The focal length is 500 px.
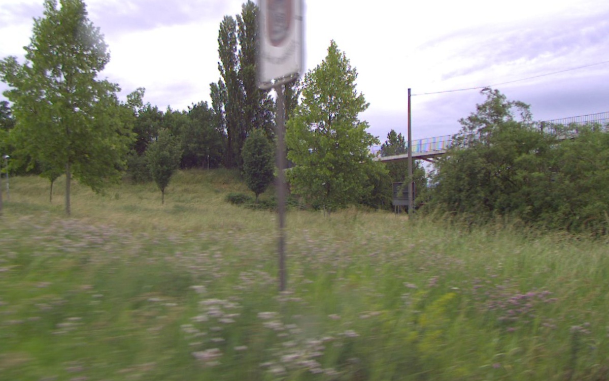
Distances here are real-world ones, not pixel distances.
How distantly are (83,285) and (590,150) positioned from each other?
10672 millimetres

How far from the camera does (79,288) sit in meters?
3.47

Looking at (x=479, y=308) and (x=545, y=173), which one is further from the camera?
(x=545, y=173)

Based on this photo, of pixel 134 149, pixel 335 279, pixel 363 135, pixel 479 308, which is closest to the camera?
pixel 479 308

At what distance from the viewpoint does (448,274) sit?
541 centimetres

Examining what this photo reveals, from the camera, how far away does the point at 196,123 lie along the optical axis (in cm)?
6441

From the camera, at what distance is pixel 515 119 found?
41.2 feet

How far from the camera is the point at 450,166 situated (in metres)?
14.8

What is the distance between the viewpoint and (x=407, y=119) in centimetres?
3945

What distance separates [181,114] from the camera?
7183cm

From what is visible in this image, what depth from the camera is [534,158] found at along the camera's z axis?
11981 millimetres

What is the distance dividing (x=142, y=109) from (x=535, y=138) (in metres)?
66.0

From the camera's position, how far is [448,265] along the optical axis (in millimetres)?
5588

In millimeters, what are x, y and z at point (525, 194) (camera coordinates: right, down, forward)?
(5366, 116, 12702)

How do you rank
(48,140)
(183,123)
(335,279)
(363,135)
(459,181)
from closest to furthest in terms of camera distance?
(335,279), (459,181), (48,140), (363,135), (183,123)

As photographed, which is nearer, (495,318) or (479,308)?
(495,318)

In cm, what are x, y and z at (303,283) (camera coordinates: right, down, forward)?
(-1, 90, 503)

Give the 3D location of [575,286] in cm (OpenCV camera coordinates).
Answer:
(299, 103, 576)

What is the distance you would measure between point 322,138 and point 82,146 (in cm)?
1671

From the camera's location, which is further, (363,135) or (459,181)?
(363,135)

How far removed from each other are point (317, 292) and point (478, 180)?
9658mm

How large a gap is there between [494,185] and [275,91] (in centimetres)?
1080

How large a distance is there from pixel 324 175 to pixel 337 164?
2519 mm
